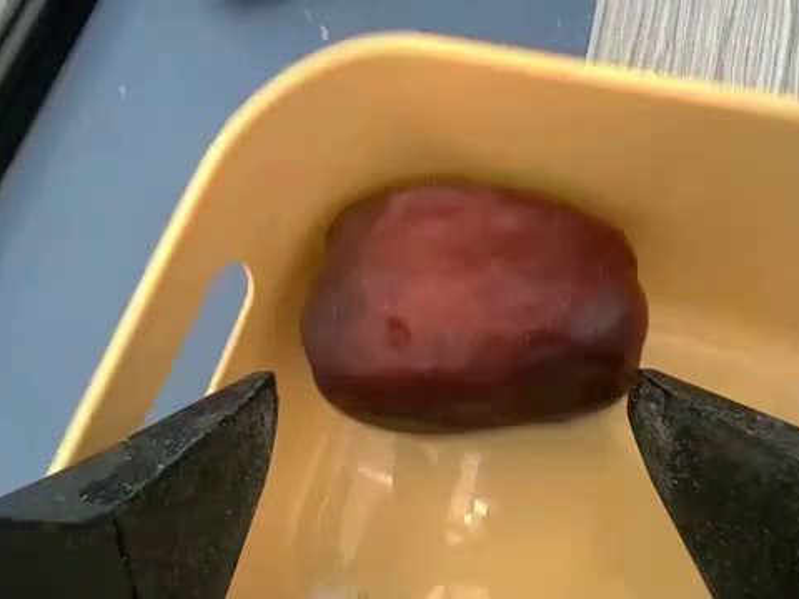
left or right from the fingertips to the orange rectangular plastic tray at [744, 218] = Right.
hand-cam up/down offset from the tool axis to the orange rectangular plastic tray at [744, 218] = Up by 3.5 cm.
